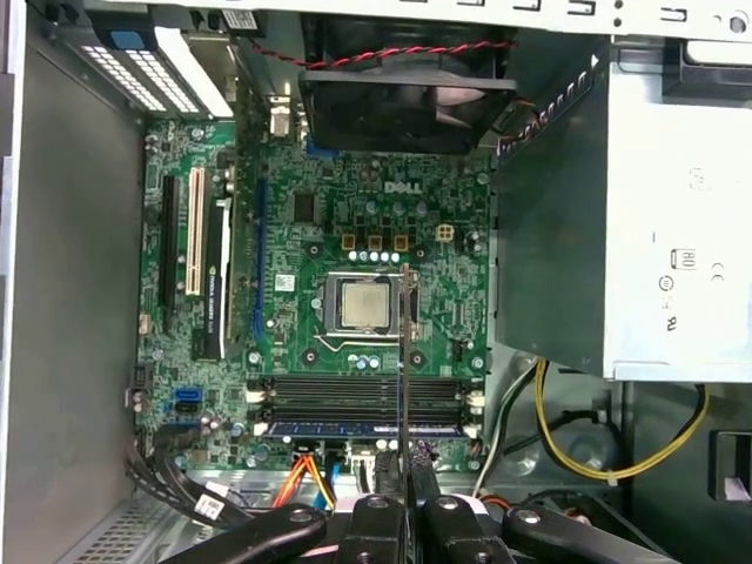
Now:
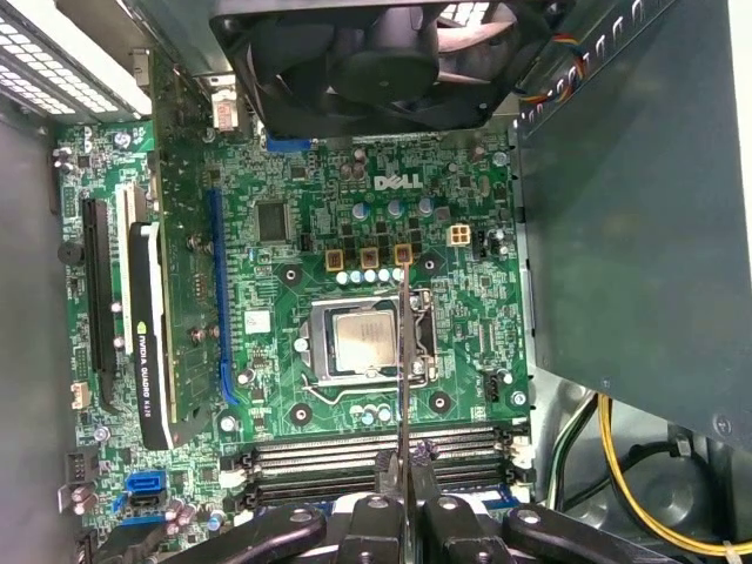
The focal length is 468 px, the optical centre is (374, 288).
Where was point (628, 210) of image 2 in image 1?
[555, 224]
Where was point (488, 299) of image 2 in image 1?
[462, 284]
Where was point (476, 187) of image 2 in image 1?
[462, 198]
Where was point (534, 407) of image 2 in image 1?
[489, 372]
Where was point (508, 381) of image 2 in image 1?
[470, 347]
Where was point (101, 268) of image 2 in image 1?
[173, 229]
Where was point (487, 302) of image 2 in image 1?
[461, 286]
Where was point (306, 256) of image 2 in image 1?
[327, 237]
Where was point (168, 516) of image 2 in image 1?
[203, 420]
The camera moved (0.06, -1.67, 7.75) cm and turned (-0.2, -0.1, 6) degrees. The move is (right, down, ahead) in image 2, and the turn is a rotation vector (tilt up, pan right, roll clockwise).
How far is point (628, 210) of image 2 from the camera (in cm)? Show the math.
In image 1: (555, 224)
Lens distortion: small
Corrected for the turn = (555, 224) rotated by (0.2, 0.1, -6) degrees = (548, 204)
Shift in x = 548 − 628 = -80 px
Pixels from centre = 548 − 374 = 174 px
Depth = (focal length × move right − pixels from centre × move ahead) ÷ shift = (468 × 0.06 − 174 × 7.75) ÷ (-80) = (28.08 − 1348.5) ÷ (-80) = -1320.42 ÷ (-80) = 16.5 cm
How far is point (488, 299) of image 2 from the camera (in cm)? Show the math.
In image 1: (462, 284)
Lens distortion: small
Corrected for the turn = (462, 284) rotated by (0.2, 0.1, -6) degrees = (462, 273)
Shift in x = 462 − 488 = -26 px
Pixels from centre = 462 − 374 = 88 px
Depth = (focal length × move right − pixels from centre × move ahead) ÷ shift = (468 × 0.06 − 88 × 7.75) ÷ (-26) = (28.08 − 682) ÷ (-26) = -653.92 ÷ (-26) = 25.2 cm
